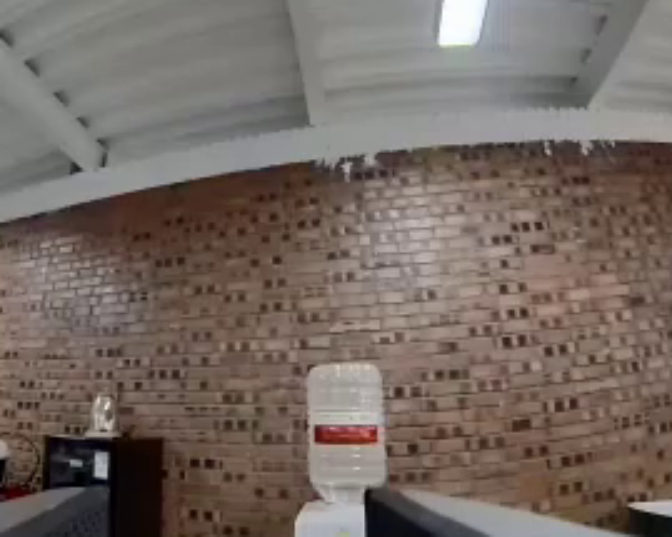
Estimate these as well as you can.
camera-to-point at (266, 500) distance = 1.45 m
the point at (248, 373) range from camera = 1.65 m
the point at (550, 375) depth (from camera) = 1.64 m
the point at (326, 183) z-depth = 2.00 m
less depth (the point at (151, 246) vs the point at (296, 398)) = The point at (296, 398)
measured depth of the point at (281, 370) = 1.66 m
